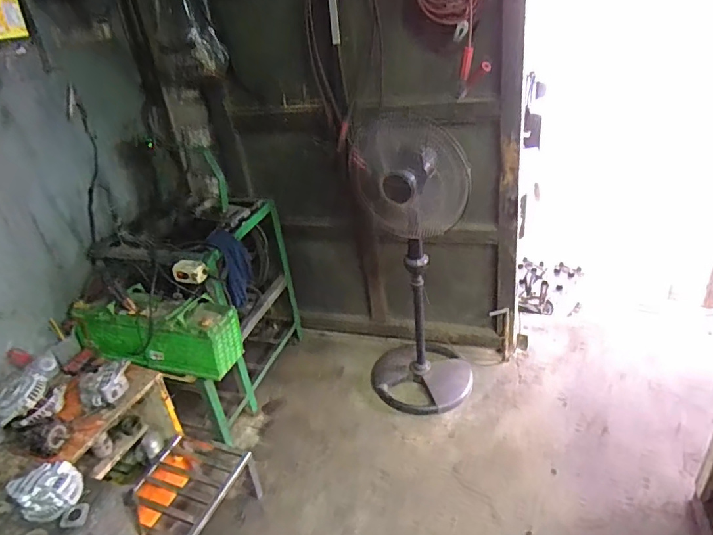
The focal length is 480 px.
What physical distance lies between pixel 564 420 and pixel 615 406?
8.04 inches

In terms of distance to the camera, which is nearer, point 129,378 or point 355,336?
point 129,378

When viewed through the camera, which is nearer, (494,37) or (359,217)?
(494,37)

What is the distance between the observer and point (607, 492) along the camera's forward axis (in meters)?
1.55

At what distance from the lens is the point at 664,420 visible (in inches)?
68.27

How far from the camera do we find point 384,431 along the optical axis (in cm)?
188.2

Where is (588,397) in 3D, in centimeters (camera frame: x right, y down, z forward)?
(88.9, 49.6, 184.9)

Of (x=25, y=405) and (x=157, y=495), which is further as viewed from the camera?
(x=157, y=495)

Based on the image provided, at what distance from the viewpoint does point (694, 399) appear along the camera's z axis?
72.23 inches

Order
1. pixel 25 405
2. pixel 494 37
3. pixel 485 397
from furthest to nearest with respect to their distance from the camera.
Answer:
pixel 485 397, pixel 494 37, pixel 25 405

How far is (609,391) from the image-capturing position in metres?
1.86

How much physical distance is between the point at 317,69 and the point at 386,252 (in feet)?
2.60

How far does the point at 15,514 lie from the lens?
3.512ft

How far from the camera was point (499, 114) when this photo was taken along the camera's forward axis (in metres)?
1.65

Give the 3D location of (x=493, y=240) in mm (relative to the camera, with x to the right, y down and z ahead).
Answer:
(548, -110, 1906)

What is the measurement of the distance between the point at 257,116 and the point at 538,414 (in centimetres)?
163.3

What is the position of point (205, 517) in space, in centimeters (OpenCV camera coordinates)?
(-43.6, 71.9, 138.2)

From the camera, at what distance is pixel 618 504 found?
1.52 metres

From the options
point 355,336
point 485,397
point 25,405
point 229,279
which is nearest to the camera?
point 25,405

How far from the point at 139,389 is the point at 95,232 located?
673mm

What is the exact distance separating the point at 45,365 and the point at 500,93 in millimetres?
1813

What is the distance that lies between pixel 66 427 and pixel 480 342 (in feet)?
5.15

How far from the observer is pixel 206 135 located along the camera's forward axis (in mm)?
2104
